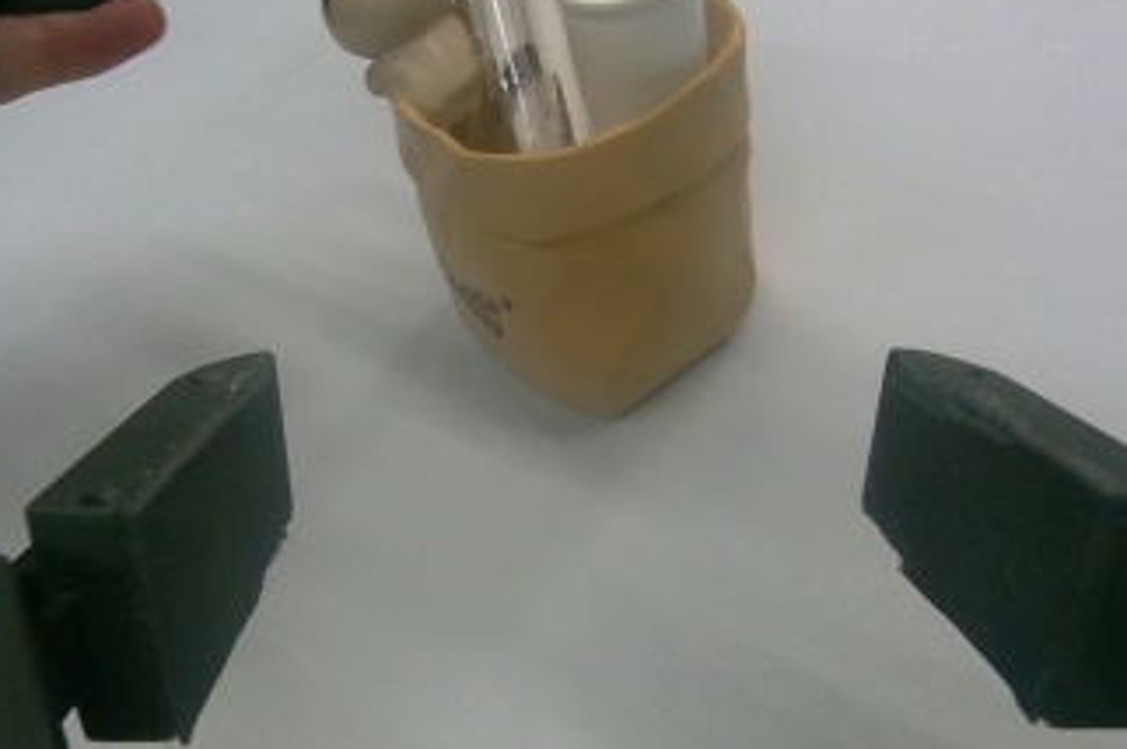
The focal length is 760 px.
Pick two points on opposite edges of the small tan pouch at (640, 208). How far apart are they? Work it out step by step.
Physical span ≈ 6.8 cm
Edge pixels: (449, 279), (748, 169)
Span in the image = √((748 − 449)² + (279 − 169)²) = 319 px
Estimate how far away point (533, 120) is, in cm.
15.7
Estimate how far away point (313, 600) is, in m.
0.176
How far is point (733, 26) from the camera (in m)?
0.140
